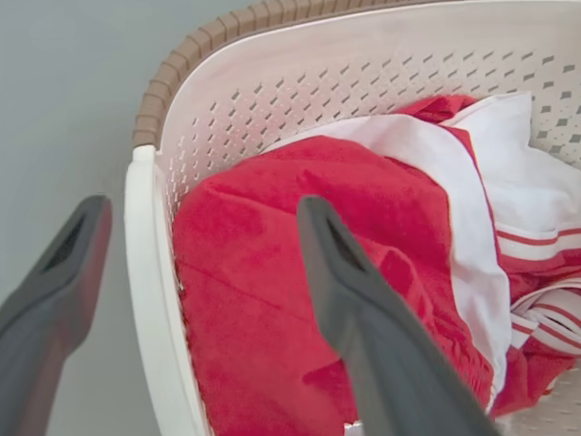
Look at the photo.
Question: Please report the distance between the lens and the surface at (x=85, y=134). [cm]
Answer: Depth: 29.6 cm.

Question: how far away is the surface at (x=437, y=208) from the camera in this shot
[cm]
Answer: Depth: 24.2 cm.

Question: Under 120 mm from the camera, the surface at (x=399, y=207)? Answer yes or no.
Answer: no

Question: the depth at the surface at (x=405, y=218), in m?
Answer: Approximately 0.245 m.

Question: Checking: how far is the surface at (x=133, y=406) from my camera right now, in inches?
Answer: I'd estimate 10.4 in.

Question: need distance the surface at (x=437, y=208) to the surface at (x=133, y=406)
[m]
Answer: Looks like 0.198 m.

